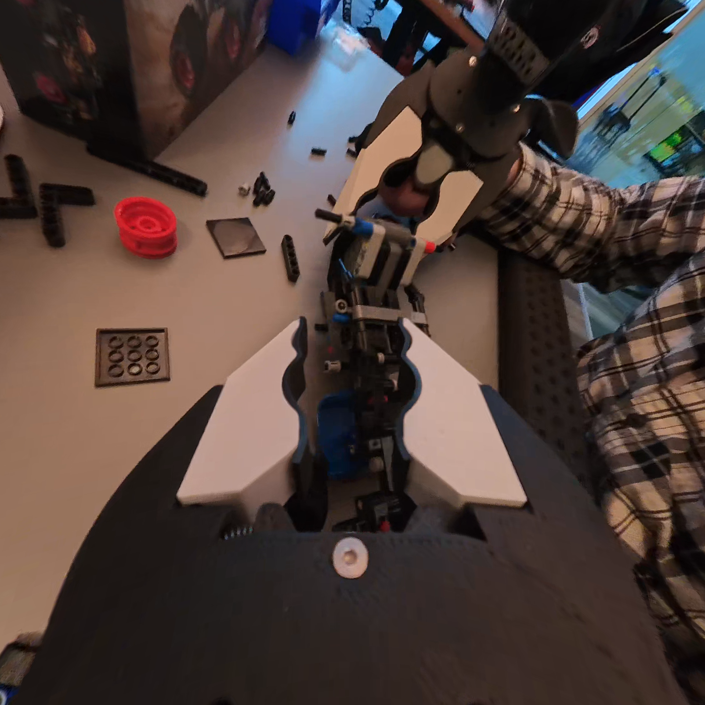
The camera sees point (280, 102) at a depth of 31.4 cm.
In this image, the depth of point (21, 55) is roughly 16.2 cm.
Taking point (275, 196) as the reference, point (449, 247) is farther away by 8.1 cm.
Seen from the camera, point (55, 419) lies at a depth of 13.8 cm.
